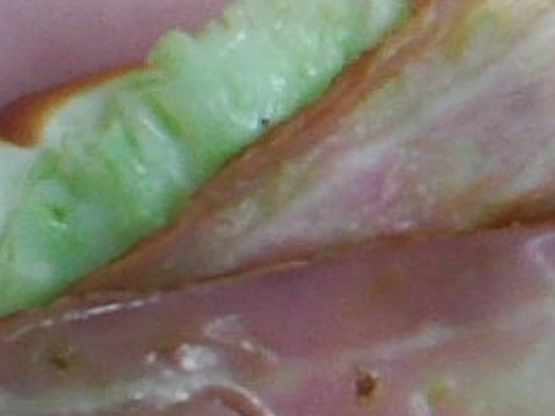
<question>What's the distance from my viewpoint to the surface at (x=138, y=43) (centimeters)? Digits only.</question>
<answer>16.8</answer>
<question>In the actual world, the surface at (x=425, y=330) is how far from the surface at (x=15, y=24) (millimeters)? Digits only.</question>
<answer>78</answer>
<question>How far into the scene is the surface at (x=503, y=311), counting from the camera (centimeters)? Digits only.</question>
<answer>15.3</answer>
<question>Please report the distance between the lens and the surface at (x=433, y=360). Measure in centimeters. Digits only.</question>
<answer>15.0</answer>
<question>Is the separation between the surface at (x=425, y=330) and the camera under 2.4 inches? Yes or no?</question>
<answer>no</answer>
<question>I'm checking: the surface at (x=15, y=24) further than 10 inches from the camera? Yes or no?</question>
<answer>no</answer>
